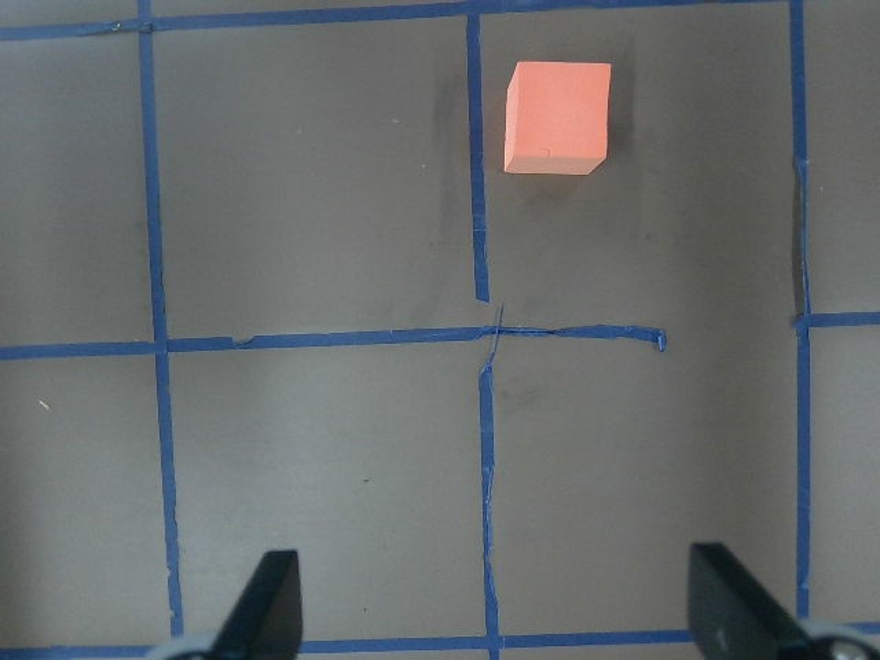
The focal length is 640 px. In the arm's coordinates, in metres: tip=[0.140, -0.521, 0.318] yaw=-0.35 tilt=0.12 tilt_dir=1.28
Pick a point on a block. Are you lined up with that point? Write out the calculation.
Block: pixel (557, 99)
Going straight down, the gripper lands at: (466, 413)
Gap right in the image ≈ 0.062 m
Gap up in the image ≈ 0.208 m
Image right, in the arm's axes = (cos(yaw), sin(yaw)) = (cos(-0.35), sin(-0.35)) = (0.939, -0.343)
Image up, in the arm's axes = (-sin(yaw), cos(yaw)) = (0.343, 0.939)
Move = gap right · image right + gap up · image up = 0.062 · (0.939, -0.343) + 0.208 · (0.343, 0.939) = (0.130, 0.174) m
Goal = tip + move = (0.140, -0.521) + (0.130, 0.174) = (0.270, -0.347) m
Length of the move = √(0.130² + 0.174²) = 0.217 m
Lined up (within 0.02 m)? 0.217 ≥ 0.02, so no
